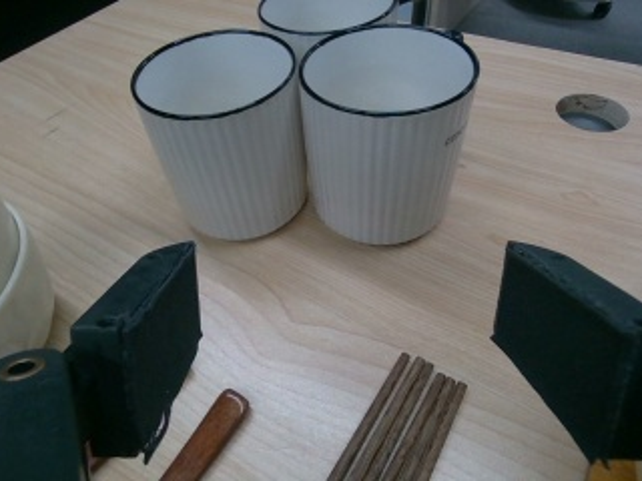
Looking at the picture, what's the actual width of the ribbed white mug at (x=215, y=87)?
A: 7.8 centimetres
B: 14.3 centimetres
Answer: A: 7.8 centimetres
Give me the depth of the ribbed white mug at (x=215, y=87).
A: 53.4 centimetres
B: 26.6 centimetres
Answer: B: 26.6 centimetres
